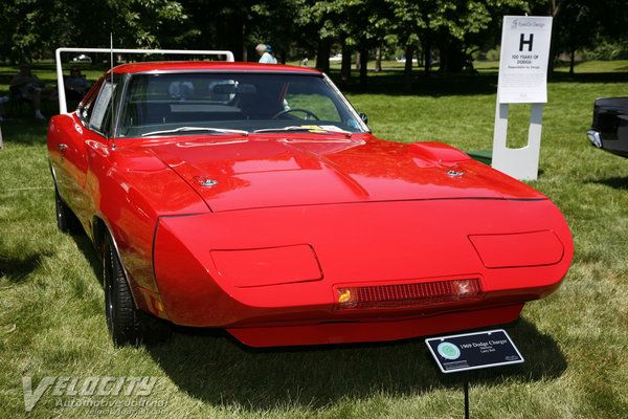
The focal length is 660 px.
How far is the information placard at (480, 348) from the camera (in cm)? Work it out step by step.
Endpoints: (432, 356), (515, 345)
Actual span ≈ 30.3 cm
Span in the image = √((515 − 432)² + (356 − 345)²) = 84 px
Depth = focal length × actual span ÷ span in the image = 660 × 30.3 ÷ 84 = 238.1 cm
